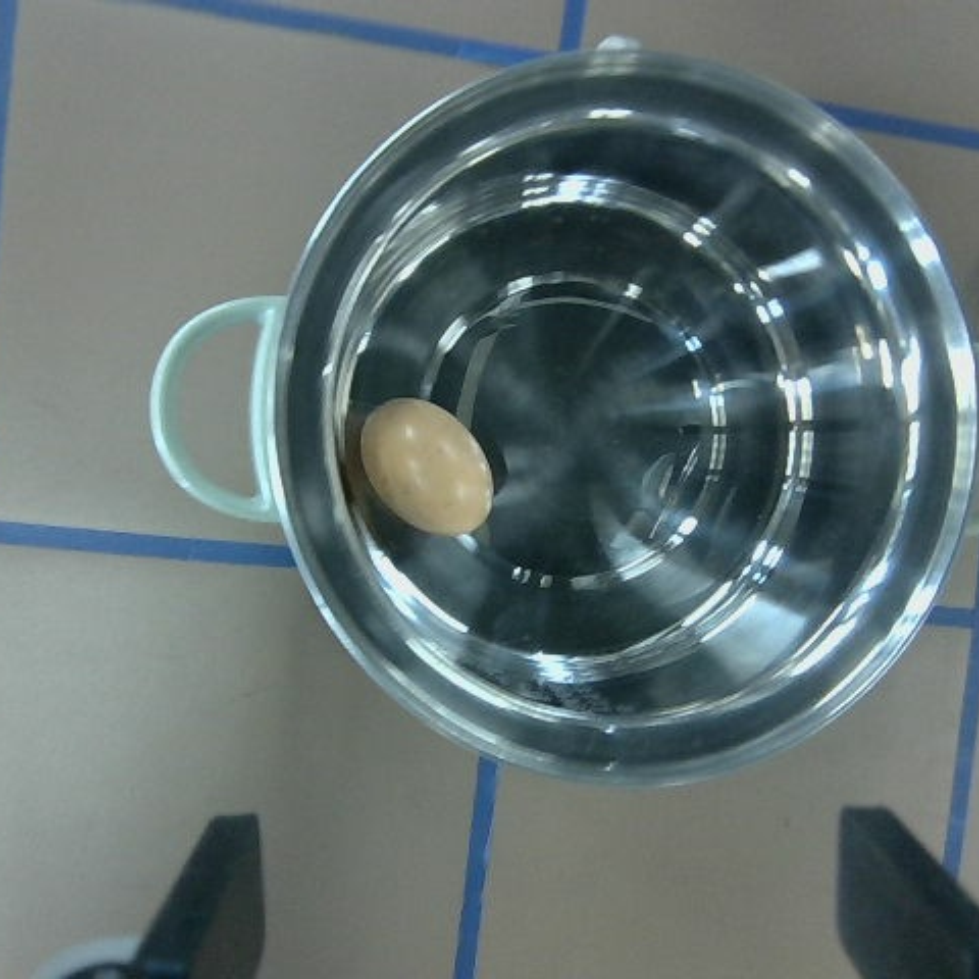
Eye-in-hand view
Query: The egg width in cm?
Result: around 5.8 cm
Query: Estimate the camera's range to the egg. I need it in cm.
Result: around 34.9 cm
